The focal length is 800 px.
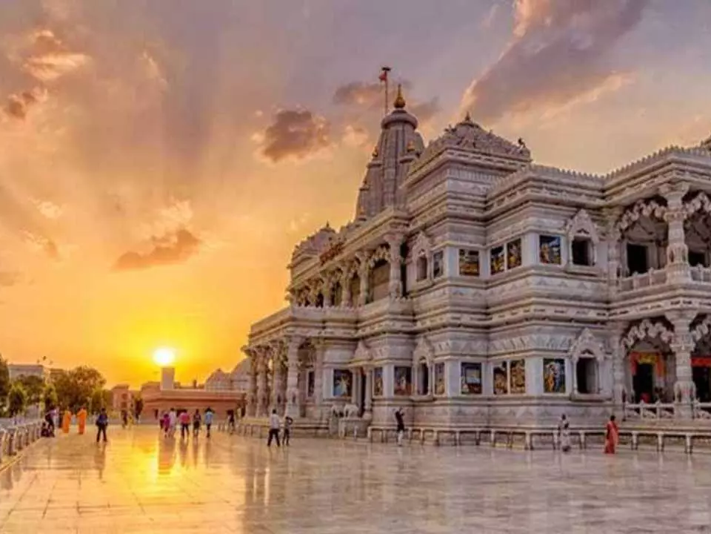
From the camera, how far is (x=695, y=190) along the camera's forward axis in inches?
1183

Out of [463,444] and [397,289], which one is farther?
[397,289]

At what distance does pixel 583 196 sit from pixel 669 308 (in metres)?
6.59

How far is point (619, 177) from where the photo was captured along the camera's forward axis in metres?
32.4

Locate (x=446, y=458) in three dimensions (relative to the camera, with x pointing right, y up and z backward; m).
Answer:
(2.64, -5.55, -23.15)

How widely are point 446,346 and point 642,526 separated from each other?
2367 cm

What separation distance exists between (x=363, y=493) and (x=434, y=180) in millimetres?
25781

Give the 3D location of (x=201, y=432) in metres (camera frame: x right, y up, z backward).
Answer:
(-9.00, -9.62, -47.12)

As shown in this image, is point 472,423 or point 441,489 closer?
point 441,489

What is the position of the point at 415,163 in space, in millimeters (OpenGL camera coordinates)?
(3036, 5184, -40102)

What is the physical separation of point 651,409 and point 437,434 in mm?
8328

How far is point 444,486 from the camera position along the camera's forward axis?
15.1 metres

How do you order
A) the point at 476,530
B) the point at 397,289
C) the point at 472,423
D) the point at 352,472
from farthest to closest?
the point at 397,289
the point at 472,423
the point at 352,472
the point at 476,530

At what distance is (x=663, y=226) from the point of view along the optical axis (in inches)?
1328

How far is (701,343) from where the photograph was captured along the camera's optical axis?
31.4 metres

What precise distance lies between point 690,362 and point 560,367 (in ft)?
15.6

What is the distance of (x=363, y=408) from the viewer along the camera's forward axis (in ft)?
128

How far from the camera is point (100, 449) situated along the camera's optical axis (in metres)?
28.9

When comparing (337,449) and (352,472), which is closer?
(352,472)

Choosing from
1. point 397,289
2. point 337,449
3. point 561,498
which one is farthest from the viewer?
point 397,289

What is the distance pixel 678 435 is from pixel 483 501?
52.2 feet

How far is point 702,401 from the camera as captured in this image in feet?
104

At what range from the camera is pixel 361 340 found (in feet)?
130
